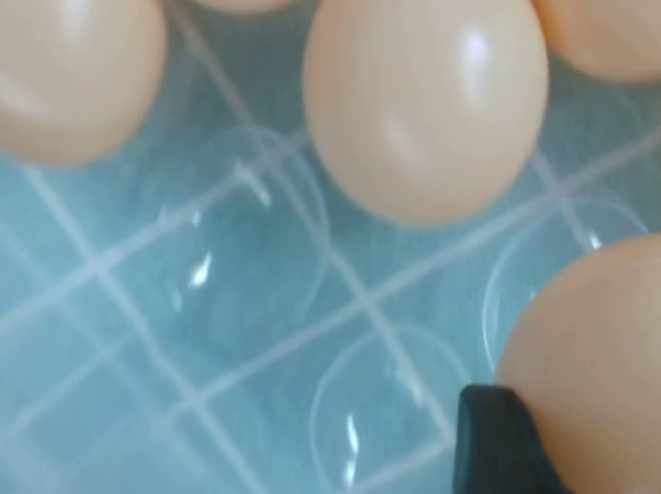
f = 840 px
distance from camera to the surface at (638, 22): 13.7 cm
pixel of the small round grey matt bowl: not in frame
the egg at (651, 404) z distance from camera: 10.3 cm
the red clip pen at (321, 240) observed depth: not in frame
